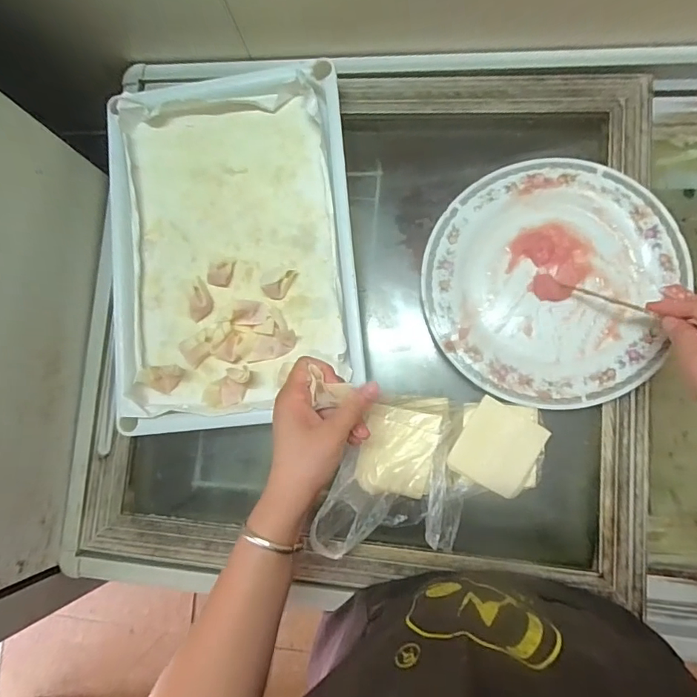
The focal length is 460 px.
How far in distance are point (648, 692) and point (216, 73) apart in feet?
2.38

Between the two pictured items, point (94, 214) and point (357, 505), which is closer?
point (357, 505)

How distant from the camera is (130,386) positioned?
0.48 meters

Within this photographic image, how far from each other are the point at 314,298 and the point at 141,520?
1.024 ft

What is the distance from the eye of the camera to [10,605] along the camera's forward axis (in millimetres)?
457

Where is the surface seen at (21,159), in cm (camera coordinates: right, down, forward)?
(-33.1, -19.1, 46.2)

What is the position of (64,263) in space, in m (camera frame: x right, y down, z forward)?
(-0.320, -0.096, 0.516)

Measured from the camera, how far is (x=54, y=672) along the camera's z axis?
145.1 centimetres

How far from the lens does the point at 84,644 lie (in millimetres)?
1399

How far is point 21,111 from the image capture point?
1.511 feet

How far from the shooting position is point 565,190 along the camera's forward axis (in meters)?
0.47

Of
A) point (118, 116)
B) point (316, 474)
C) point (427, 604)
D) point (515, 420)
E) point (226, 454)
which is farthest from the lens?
point (226, 454)

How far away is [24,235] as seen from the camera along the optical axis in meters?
0.46

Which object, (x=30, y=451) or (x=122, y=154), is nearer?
(x=30, y=451)

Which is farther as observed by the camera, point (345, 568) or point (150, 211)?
point (150, 211)

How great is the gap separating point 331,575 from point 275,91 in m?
0.53

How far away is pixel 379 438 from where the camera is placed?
17.25 inches

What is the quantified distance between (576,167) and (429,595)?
1.413 ft

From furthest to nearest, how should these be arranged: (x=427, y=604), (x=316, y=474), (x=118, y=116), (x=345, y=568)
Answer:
(x=118, y=116), (x=345, y=568), (x=316, y=474), (x=427, y=604)

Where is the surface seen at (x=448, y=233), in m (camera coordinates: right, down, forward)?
(0.107, -0.122, 0.485)

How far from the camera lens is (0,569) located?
44.7cm

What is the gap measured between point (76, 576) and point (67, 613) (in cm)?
124.9

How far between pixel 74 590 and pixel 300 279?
449 mm
